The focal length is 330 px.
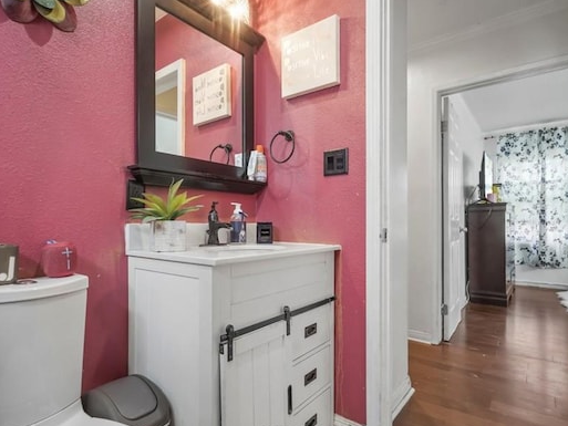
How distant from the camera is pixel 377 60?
1426mm

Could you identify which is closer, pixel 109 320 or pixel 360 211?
pixel 109 320

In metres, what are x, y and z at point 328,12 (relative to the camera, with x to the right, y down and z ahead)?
(0.21, -0.96, 1.59)

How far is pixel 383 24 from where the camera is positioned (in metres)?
1.44

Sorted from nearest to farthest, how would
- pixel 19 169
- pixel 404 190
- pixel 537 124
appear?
pixel 19 169 < pixel 404 190 < pixel 537 124

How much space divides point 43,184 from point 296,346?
3.48 feet

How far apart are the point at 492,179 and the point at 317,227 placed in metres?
4.75

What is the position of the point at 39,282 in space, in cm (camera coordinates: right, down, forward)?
(-69, 20, 89)

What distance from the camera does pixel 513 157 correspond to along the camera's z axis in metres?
5.21

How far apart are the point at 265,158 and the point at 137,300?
950 mm

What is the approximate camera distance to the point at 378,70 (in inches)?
56.2

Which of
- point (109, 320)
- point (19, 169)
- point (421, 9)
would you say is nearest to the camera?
point (19, 169)

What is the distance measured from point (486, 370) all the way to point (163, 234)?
2263mm

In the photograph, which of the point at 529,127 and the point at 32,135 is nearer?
the point at 32,135

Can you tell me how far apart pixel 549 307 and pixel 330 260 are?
367cm

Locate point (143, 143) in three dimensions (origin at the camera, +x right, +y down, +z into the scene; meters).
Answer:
(-0.57, -0.28, 1.31)

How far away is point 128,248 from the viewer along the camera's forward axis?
126 centimetres

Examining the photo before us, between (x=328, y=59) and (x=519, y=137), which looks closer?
(x=328, y=59)

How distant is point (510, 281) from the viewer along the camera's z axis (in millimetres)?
4648

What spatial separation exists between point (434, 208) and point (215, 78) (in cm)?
196

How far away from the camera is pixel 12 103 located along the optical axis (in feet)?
3.17

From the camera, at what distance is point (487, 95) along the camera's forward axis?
3.95m

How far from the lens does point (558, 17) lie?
2.39m
